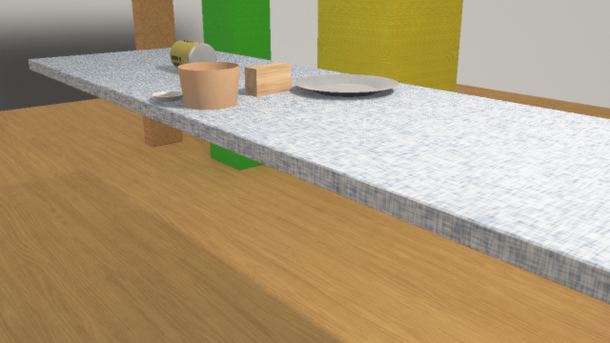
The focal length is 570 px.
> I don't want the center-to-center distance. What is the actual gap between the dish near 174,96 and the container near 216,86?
0.020 m.
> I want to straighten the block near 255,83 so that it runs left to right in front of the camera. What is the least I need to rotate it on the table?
45 deg.
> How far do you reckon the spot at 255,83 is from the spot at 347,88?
0.195 m.
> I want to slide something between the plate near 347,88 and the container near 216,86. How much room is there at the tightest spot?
0.130 m.
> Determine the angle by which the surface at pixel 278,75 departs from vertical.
0 deg.
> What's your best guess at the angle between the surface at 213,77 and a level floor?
85 deg.
